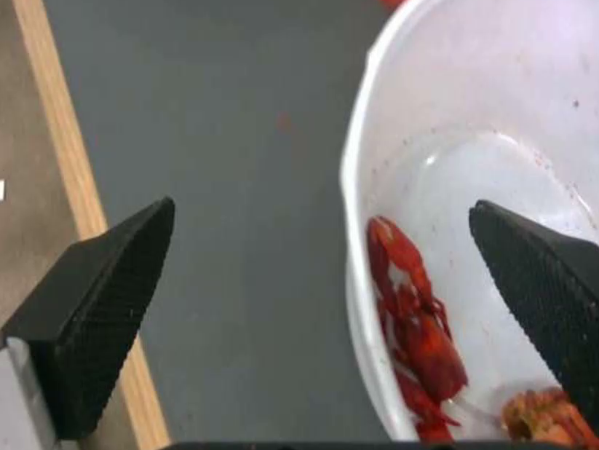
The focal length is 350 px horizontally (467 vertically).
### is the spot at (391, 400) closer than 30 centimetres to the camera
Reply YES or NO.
YES.

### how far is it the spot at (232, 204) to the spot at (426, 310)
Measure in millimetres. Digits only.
124

